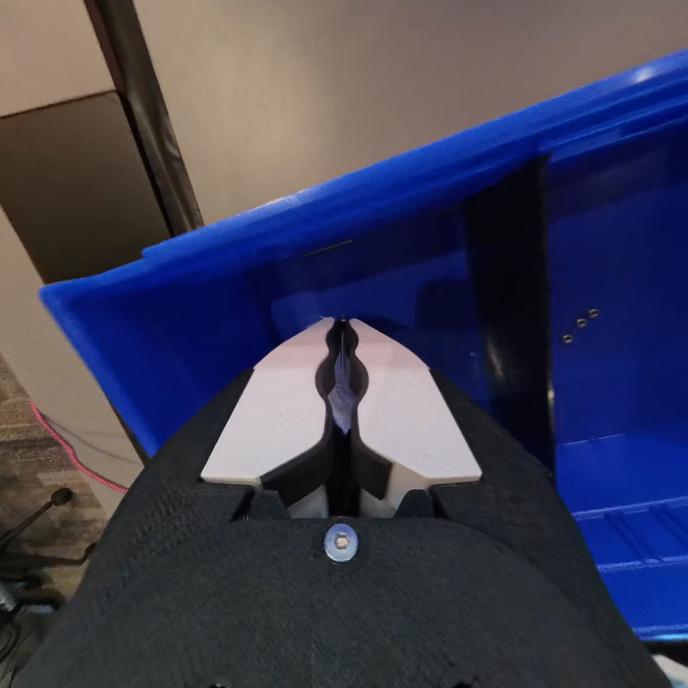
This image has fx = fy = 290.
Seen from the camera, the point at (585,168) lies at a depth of 14.6 centimetres.
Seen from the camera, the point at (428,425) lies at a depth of 7.5 centimetres.
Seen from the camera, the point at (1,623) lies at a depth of 113.3 centimetres.
